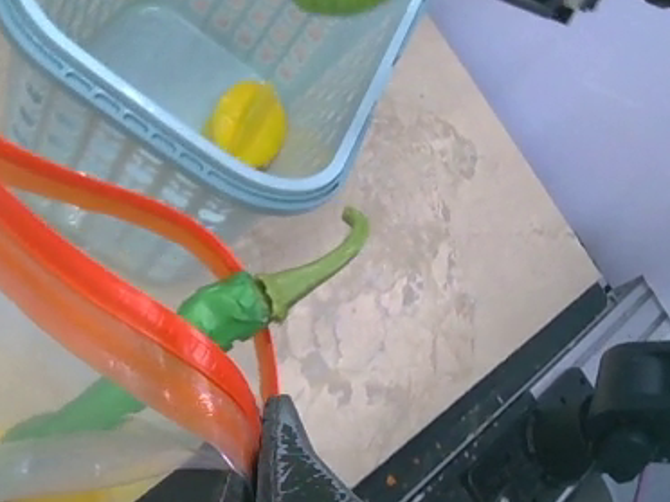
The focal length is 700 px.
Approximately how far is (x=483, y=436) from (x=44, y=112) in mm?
420

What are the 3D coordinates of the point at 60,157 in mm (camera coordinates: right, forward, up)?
(-151, 381, 51)

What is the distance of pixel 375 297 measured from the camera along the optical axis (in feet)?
1.922

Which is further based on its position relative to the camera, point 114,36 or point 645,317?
point 645,317

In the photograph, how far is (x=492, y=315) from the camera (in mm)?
658

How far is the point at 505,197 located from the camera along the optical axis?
29.62 inches

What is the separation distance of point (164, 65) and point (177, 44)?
0.029 metres

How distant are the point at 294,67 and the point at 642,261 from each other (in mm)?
464

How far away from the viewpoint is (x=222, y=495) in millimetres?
88

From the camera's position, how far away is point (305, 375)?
51.3 cm

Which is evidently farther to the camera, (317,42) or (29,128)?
(317,42)

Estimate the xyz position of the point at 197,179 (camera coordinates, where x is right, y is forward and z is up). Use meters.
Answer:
(-0.064, 0.324, 0.033)

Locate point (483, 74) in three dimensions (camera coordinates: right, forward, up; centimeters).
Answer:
(17.5, 85.1, 20.8)

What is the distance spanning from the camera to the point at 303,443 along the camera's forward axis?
0.369ft

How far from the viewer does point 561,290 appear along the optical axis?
2.416 feet

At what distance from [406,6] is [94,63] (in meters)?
0.247

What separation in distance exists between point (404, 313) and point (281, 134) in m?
0.182

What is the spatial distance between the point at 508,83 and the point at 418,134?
0.184m

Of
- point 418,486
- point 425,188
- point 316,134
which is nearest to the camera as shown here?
point 316,134

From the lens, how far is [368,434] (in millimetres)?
521

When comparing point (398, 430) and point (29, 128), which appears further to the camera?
point (398, 430)

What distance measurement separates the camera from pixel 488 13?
0.823 metres

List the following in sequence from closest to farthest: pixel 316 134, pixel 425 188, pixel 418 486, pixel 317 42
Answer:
pixel 316 134
pixel 418 486
pixel 317 42
pixel 425 188
